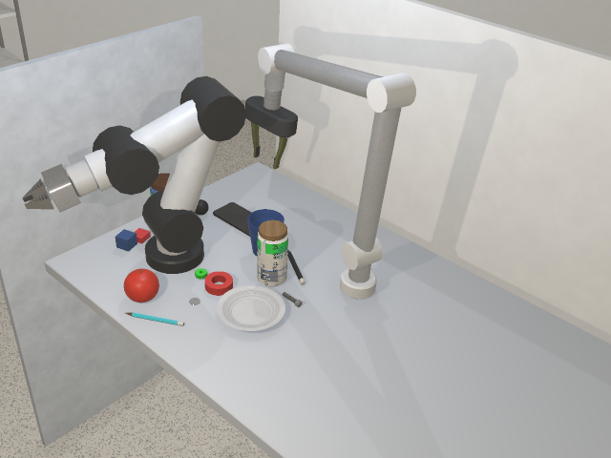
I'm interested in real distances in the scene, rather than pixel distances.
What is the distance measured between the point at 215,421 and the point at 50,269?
3.122 feet

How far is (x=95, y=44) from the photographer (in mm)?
1743

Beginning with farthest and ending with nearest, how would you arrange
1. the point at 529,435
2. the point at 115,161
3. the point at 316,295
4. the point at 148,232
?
the point at 148,232 → the point at 316,295 → the point at 115,161 → the point at 529,435

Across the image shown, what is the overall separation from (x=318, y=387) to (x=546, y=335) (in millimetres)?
509

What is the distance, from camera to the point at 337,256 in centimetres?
166.3

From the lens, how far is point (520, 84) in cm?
145.4

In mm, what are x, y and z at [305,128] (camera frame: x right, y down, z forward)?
(1, -279, 1947)

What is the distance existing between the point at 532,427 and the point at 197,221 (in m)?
0.80

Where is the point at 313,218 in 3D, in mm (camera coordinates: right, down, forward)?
(21, -28, 1791)

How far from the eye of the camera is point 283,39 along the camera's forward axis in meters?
1.87

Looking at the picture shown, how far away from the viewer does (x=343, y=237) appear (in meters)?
1.73

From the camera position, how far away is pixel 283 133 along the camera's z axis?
65.57 inches

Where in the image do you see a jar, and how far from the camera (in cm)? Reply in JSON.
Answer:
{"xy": [272, 253], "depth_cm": 149.8}

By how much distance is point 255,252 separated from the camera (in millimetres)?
1642

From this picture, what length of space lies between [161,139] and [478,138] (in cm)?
69.9

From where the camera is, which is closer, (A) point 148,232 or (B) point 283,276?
(B) point 283,276

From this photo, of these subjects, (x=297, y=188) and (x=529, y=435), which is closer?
(x=529, y=435)

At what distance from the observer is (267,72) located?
160.8 centimetres

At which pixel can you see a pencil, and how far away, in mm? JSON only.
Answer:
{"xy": [157, 319], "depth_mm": 1444}
